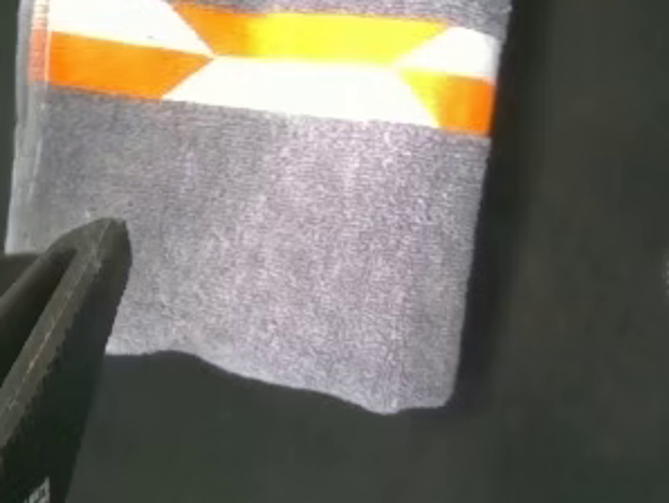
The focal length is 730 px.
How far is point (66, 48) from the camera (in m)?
0.232
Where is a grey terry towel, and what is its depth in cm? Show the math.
Position in the image: (266, 14)
Opposite edges: (19, 128), (488, 142)
Apparent size = √((488 - 19)² + (142 - 128)²) = 469 px
Actual size ≈ 15.3 cm
Distance from the camera = focal length × actual size / apparent size = 730 × 15.3 / 469 = 23.8 cm
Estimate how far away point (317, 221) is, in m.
0.235
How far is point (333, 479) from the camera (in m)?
0.286
